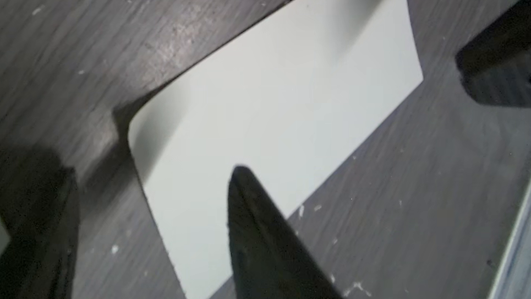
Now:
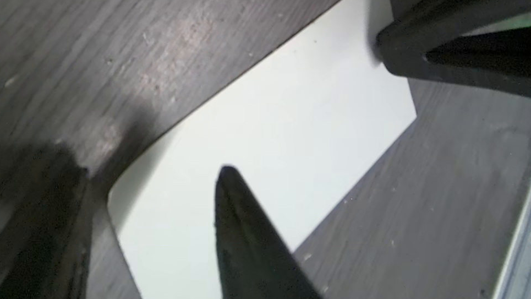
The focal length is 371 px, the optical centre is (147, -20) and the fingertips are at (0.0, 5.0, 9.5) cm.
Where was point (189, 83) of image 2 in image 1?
[204, 27]
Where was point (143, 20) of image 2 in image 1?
out of view
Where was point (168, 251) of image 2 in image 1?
[184, 190]
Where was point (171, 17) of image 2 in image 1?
out of view
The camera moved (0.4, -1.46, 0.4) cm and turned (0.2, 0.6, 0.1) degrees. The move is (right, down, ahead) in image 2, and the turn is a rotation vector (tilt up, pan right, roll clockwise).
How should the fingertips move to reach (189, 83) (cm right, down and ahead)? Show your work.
Same point in image 1: (204, 27)
Lens distortion: small
Corrected for the turn = (204, 27) rotated by (-0.2, -0.6, -0.1) degrees = (200, 28)
Shift in y = 28 - 83 = -55 px
Pixels from centre = 28 - (-20) = 48 px
Depth = (focal length × move down - pixels from centre × move ahead) / shift = (371 × (-1.46) - 48 × 0.4) / (-55) = (-541.66 - 19.2) / (-55) = -560.86 / (-55) = 10.2 cm
Right of the camera = (x - centre x) × depth / focal length = (189 - 147) × 10.2 / 371 = 1.2 cm
Down from the camera = (y - centre y) × depth / focal length = (83 - (-20)) × 10.2 / 371 = 2.8 cm
From the fingertips = (right, down, depth) - fingertips = (1.2, 2.8, 10.2) - (0.0, 5.0, 9.5) = (1.2, -2.2, 0.7) cm
If I closed now, would that point be between the fingertips? no
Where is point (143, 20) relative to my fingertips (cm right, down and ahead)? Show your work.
Same point in image 1: out of view, so can't triangulate
Depth ≈ 10.1 cm
Right of the camera = (x - centre x) × depth / focal length = (143 - 147) × 10.1 / 371 = -0.1 cm
Down from the camera = (y - centre y) × depth / focal length = (20 - (-20)) × 10.1 / 371 = 1.1 cm
From the fingertips = (right, down, depth) - fingertips = (-0.1, 1.1, 10.1) - (0.0, 5.0, 9.5) = (-0.1, -3.9, 0.6) cm
If I closed now, would that point be between the fingertips? no
